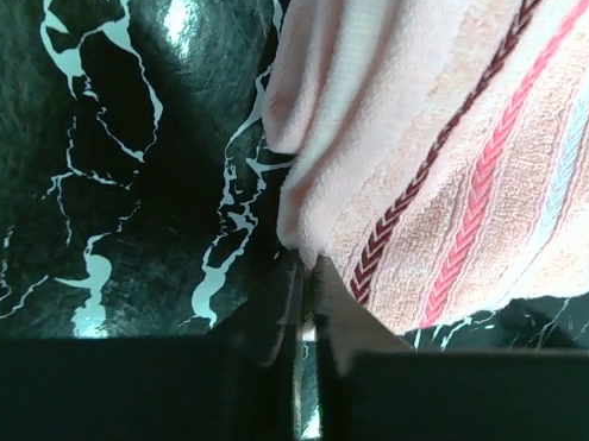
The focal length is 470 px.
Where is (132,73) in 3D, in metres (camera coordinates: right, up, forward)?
(-0.037, 0.034, 0.108)

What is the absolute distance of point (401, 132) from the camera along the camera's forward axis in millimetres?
129

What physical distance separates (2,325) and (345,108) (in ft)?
0.35

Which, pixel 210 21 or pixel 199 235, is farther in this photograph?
pixel 199 235

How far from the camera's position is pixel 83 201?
0.12 m

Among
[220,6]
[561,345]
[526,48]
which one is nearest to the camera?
[220,6]

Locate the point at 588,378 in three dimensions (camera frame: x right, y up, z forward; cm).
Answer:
(2.1, -1.1, 3.2)

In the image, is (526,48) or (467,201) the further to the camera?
(467,201)

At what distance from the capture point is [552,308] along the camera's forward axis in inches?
9.63

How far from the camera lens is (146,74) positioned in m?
0.11

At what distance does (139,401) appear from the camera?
1.42 inches

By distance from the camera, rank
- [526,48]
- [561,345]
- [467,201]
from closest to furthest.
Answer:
[526,48], [467,201], [561,345]

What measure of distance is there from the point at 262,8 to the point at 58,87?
0.164ft

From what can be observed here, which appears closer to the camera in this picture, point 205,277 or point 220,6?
point 220,6

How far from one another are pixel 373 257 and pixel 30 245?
0.10 meters

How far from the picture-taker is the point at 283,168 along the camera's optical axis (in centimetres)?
13.6

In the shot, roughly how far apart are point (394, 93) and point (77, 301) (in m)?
0.10

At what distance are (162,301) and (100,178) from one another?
0.04m

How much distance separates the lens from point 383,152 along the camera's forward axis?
131 mm

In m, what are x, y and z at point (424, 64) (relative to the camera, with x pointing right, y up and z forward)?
(0.034, 0.041, 0.118)

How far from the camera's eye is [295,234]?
0.14 m

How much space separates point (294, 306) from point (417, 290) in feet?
0.23

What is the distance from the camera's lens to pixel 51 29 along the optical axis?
0.319 feet
